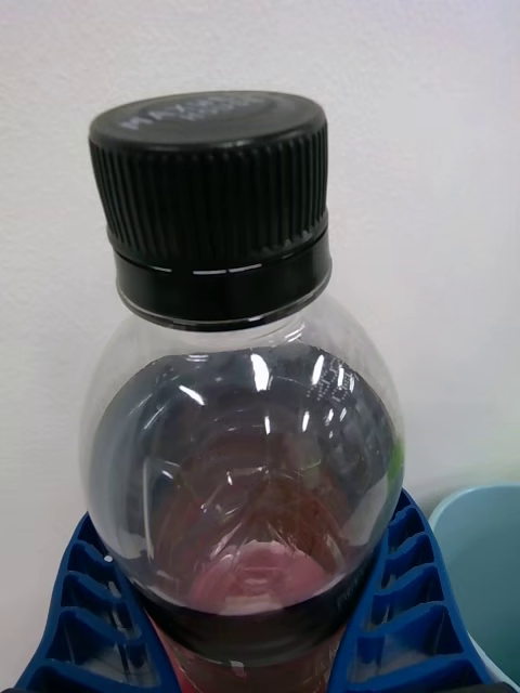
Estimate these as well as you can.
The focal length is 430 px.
Operator: Less than 50 centimetres from the camera: is that where the point at (442, 151) is?
Robot: Yep.
Operator: If I'm looking through this camera, how far away is the point at (404, 93) in centimeters?
Robot: It's about 18.9 centimetres away.
Operator: Distance of the point at (360, 50) from the lens in centimeters?
Robot: 17.7 centimetres or so.
Operator: What's the camera's distance to the point at (454, 426) in centimeters?
Robot: Roughly 28.7 centimetres from the viewpoint.
Operator: Find the depth of the point at (451, 114). Measure in centimeters.
Robot: It's 19.9 centimetres away.
Operator: Estimate how far from the lens the point at (416, 114) is. Measure in centimeters.
Robot: Somewhere near 19.4 centimetres.
Operator: So how far away from us is the point at (371, 128) in this picture in centimeters?
Robot: Roughly 19.1 centimetres from the viewpoint.
